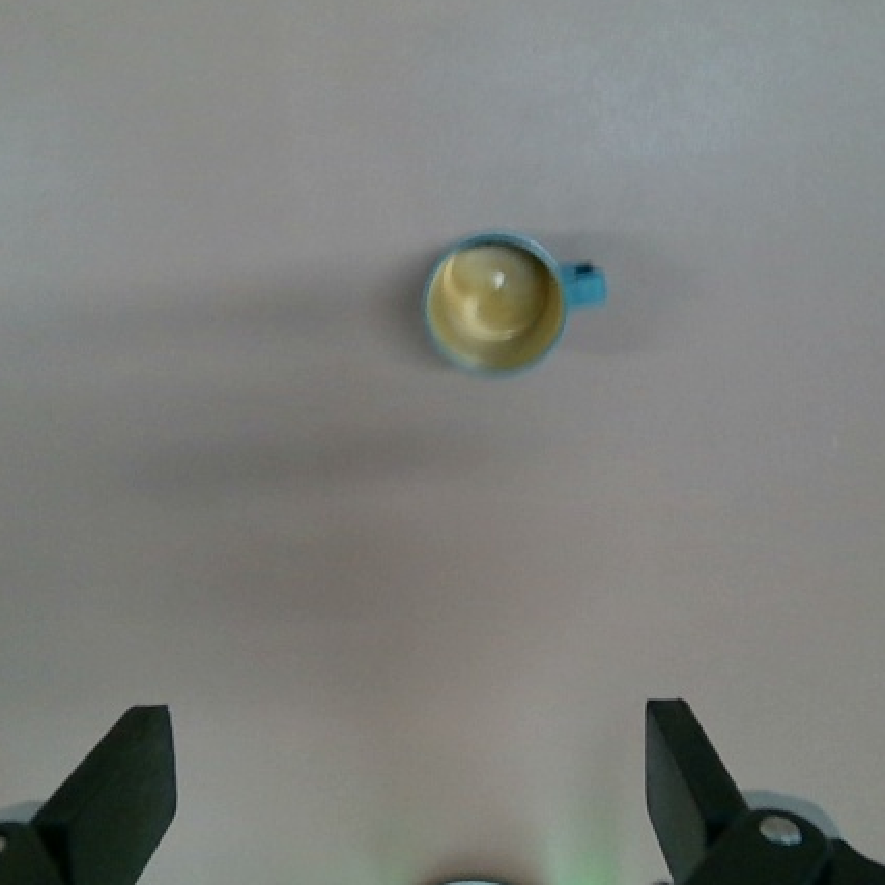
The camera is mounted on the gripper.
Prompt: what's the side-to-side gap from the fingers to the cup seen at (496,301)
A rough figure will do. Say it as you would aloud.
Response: right: four centimetres

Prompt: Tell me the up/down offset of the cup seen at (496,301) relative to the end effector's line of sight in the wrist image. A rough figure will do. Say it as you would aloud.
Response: up: ten centimetres

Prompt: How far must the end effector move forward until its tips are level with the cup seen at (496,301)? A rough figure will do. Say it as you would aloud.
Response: forty centimetres

